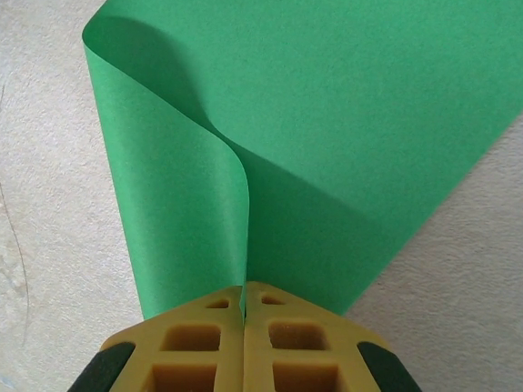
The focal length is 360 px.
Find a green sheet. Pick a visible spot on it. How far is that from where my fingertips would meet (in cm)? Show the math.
Where the fingertips would meet: at (247, 300), depth ≈ 9.4 cm
Green sheet: at (296, 105), depth ≈ 8.4 cm
Ahead = object depth − fingertip depth = 8.4 − 9.4 = -1.0 cm
Right of the fingertips ≈ 1.1 cm
Down from the fingertips ≈ -4.9 cm
Straight-line distance = √(ahead² + right² + down²) = √((-1.0)² + 1.1² + (-4.9)²) = 5.1 cm
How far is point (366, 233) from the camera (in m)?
0.081
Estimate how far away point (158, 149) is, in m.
0.098
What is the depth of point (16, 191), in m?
0.127
